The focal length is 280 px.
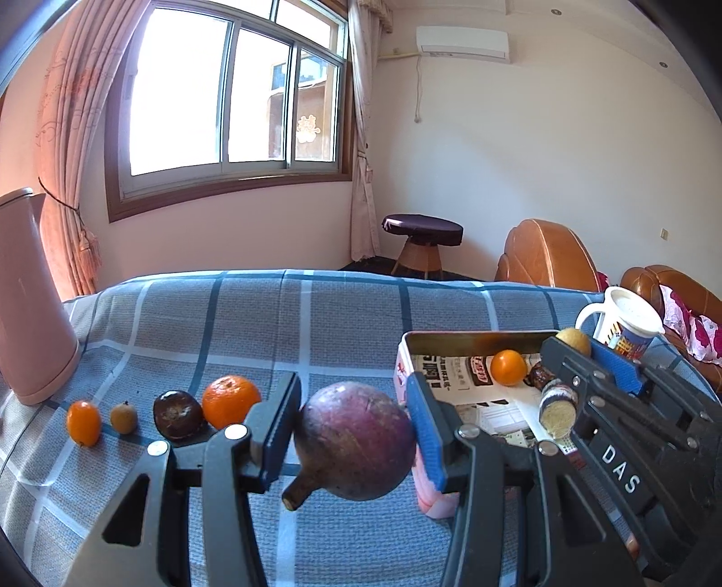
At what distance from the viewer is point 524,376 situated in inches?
9.11

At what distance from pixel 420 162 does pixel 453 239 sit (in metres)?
0.828

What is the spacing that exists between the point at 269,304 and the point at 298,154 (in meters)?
1.758

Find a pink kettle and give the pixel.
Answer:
(32,307)

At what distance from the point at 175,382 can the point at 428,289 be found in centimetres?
28.6

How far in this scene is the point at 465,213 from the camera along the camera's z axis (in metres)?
2.139

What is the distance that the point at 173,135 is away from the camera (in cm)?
84.9

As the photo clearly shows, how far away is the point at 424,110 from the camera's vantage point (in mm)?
1871

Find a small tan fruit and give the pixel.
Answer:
(123, 418)

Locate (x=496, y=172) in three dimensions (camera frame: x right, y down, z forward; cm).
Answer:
(118.8, -113.0, 185.8)

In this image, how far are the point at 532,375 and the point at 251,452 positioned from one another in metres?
0.275

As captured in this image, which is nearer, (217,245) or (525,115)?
(217,245)

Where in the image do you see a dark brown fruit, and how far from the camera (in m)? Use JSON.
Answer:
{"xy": [177, 414], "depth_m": 0.164}

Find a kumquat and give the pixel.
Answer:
(84, 422)

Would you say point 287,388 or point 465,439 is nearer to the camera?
point 465,439

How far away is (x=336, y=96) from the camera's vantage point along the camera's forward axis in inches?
66.74

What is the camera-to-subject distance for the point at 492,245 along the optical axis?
214.6cm

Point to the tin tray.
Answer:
(409, 350)

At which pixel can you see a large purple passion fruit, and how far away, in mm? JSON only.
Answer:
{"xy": [357, 440], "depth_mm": 87}

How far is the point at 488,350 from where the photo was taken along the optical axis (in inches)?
10.26

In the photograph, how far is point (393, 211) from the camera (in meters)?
2.389

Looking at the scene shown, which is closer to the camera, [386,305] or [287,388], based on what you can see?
[287,388]

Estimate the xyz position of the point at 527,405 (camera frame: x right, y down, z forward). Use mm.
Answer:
(168, 93, 215)
